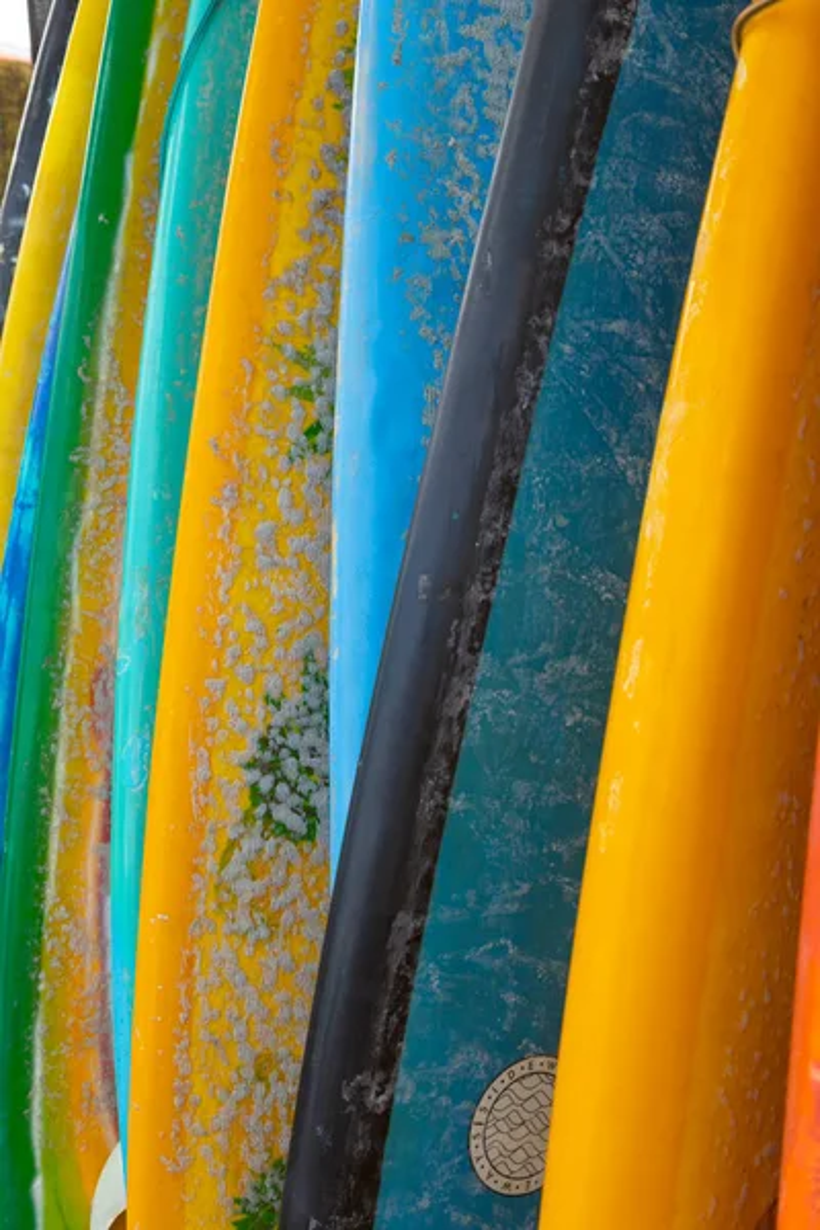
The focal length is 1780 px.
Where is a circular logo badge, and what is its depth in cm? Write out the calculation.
Pixel: (513, 1128)
Edge pixels: (499, 1192), (531, 1056)
Span in pixels = sqrt((531 - 499)^2 + (1192 - 1056)^2) = 140 px
Real span ≈ 9.0 cm
Distance from the camera = focal length * real span / span in pixels = 1780 * 9.0 / 140 = 114.4 cm
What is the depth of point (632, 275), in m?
1.12
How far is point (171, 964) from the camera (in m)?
1.30
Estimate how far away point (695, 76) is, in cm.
116.1
